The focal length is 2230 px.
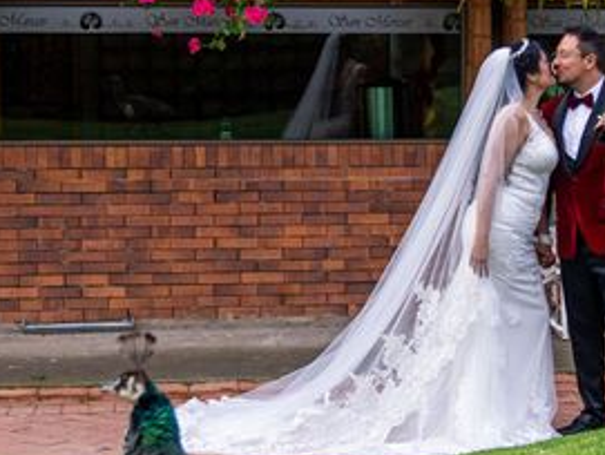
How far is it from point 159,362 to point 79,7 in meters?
2.33

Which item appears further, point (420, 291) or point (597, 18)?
point (597, 18)

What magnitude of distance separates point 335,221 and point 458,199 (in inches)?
117

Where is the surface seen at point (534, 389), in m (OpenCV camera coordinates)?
(1.14, 0.79, 10.89)

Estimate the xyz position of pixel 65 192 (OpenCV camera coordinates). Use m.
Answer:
(-1.46, -0.21, 13.93)

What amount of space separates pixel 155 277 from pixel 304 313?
0.96 meters

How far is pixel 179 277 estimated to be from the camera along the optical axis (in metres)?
14.0

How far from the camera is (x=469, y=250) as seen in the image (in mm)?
10852

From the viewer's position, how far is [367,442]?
35.1 feet

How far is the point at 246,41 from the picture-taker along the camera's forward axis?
14.0 metres

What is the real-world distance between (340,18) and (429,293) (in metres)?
3.30

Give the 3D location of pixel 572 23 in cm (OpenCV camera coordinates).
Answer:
(170, -129, 1403)

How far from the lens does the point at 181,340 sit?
44.8 ft

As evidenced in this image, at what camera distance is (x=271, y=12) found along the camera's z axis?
45.4 feet

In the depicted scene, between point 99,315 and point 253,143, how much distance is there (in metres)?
1.44

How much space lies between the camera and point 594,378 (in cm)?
1064

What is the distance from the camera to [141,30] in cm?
1383

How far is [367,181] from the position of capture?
1403cm

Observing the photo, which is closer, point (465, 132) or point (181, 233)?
point (465, 132)

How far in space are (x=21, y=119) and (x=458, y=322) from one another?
4.13 m
